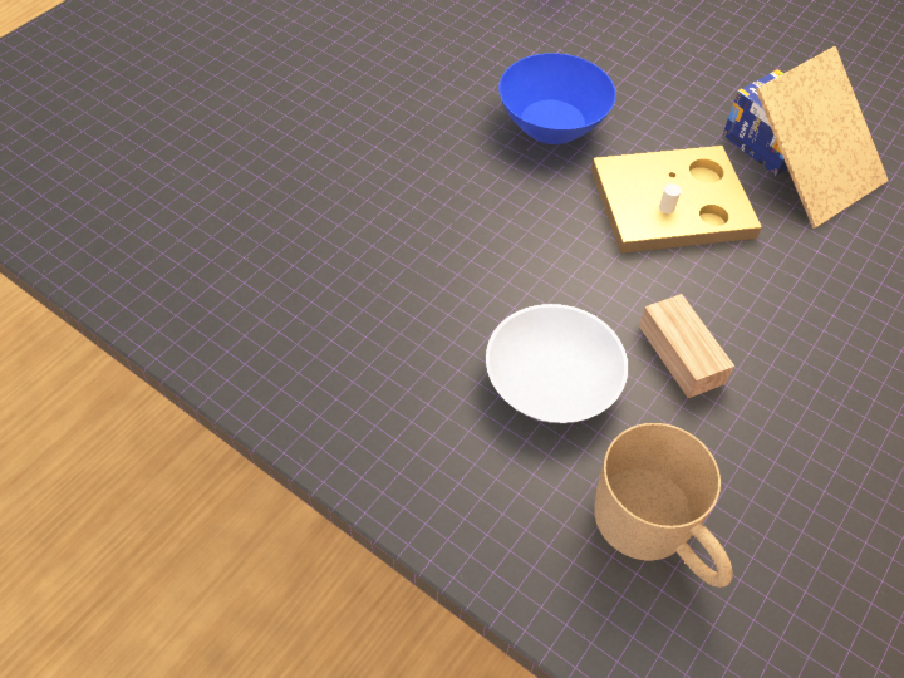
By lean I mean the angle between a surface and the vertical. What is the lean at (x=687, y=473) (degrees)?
4

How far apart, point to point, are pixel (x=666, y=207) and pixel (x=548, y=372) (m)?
0.214

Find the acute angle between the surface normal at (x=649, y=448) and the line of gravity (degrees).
87

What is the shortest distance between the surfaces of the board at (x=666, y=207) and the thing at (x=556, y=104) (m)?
0.026

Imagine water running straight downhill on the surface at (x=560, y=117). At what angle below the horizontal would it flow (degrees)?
0

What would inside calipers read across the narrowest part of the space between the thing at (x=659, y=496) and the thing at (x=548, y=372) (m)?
0.040

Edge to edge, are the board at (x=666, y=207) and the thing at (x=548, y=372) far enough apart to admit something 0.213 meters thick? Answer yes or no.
no

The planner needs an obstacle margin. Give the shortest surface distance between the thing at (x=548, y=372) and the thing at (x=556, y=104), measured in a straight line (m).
0.204

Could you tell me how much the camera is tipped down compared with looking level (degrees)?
55

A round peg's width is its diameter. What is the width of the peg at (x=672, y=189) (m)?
0.016

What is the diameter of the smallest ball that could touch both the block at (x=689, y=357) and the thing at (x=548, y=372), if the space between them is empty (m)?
0.037

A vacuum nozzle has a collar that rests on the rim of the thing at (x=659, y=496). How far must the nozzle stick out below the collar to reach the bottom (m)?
0.064

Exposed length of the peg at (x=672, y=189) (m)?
0.024

